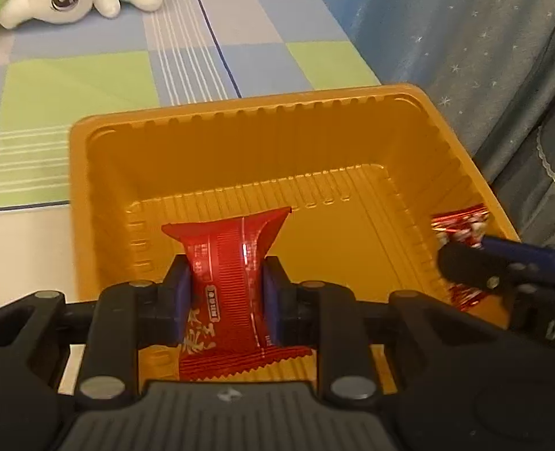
(1) Along the viewing direction, how far away is the surface at (477, 51), in centimetres?
Solution: 103.7 centimeters
(2) So how far away from us is the surface at (151, 275) in this picture, in centimetres?
Solution: 27.6 centimeters
(3) How far would I have to move to get from the surface at (128, 324) to the surface at (30, 3) in a straight line, in centimetres?
Solution: 43.1 centimeters
(4) Of the surface at (285, 204) and the surface at (128, 324), which sits deeper in the scene?
Solution: The surface at (285, 204)
(5) What depth would a depth sensor at the camera report for the surface at (345, 133), in centimetres?
Solution: 33.1 centimeters
(6) Estimate how far from the lens the surface at (30, 3) is. I need it in centimetres.
Solution: 35.1 centimeters
